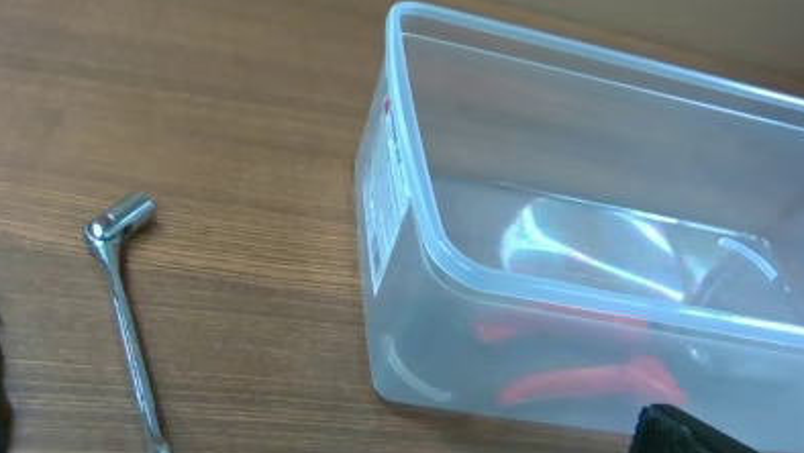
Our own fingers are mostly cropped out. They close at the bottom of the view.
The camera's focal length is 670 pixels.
<question>In this image, is the metal wrench less than 400 millimetres from the tips of the fingers? Write 1 for yes and 0 for no.</question>
<answer>1</answer>
